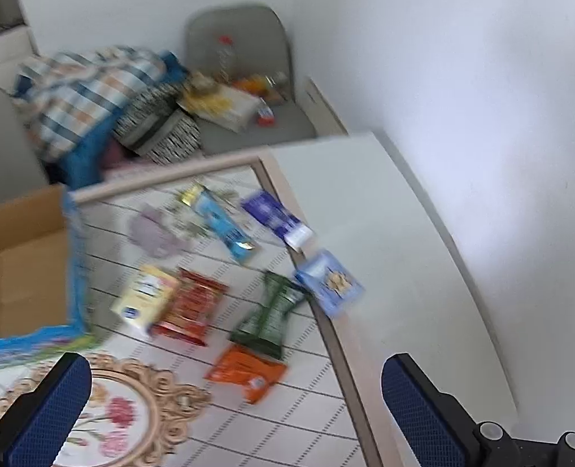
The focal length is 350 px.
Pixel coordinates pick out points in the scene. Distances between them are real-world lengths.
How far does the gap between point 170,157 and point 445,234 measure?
918 mm

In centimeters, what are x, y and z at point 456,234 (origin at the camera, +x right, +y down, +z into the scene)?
(34.7, -0.2, 65.2)

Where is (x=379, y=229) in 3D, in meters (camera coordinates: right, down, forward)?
(0.177, -0.009, 0.649)

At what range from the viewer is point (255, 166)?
69.9 centimetres

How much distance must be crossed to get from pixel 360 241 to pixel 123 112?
0.860 m

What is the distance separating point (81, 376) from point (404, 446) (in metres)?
0.499

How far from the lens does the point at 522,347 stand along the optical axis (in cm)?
49.1

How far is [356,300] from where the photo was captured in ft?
1.841

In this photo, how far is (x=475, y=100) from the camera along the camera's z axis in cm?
51.7

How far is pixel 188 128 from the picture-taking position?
1.159m

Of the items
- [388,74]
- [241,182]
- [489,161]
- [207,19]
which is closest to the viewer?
[489,161]

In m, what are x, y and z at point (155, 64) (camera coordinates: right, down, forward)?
(-0.425, -0.583, 1.021)

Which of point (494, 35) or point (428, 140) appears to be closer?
point (494, 35)

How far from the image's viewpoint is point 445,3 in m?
0.486

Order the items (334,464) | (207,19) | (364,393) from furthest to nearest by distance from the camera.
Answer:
1. (207,19)
2. (364,393)
3. (334,464)

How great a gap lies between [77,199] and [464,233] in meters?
0.769

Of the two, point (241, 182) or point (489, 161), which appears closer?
point (489, 161)

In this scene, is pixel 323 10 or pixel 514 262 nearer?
pixel 514 262

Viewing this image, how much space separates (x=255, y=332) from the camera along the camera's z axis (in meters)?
0.477

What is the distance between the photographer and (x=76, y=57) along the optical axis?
0.985m

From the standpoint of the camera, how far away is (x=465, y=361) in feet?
1.706

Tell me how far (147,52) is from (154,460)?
122.1cm

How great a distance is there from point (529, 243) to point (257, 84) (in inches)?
43.02
